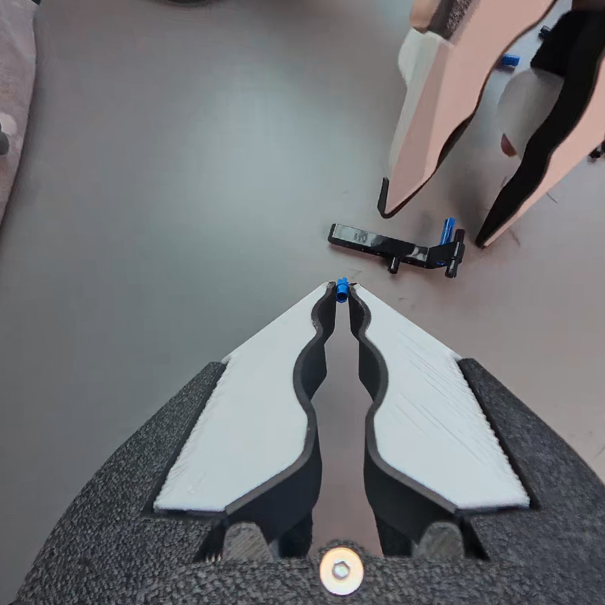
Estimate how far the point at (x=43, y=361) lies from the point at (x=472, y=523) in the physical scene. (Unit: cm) 19.8
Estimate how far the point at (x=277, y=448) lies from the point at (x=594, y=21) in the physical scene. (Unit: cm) 18.2
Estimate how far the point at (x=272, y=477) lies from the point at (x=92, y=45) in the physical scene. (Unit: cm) 28.0
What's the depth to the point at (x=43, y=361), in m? 0.191
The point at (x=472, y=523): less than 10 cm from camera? Yes.
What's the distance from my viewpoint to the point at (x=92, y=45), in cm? 25.0
